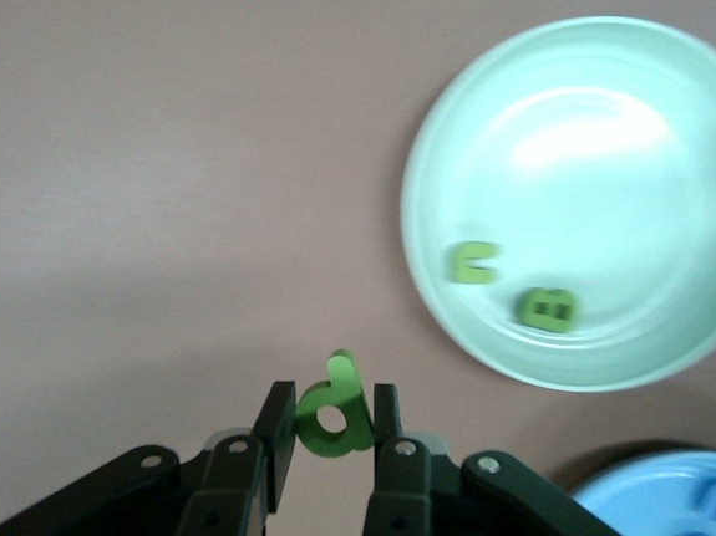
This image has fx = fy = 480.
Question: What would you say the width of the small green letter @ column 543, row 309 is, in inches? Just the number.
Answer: 0.9

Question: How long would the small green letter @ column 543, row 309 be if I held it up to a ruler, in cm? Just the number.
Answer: 3.2

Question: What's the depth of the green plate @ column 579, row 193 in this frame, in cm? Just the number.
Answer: 27.6

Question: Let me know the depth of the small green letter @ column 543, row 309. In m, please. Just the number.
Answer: 0.278

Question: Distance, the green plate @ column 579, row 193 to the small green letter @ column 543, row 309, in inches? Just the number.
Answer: 2.7

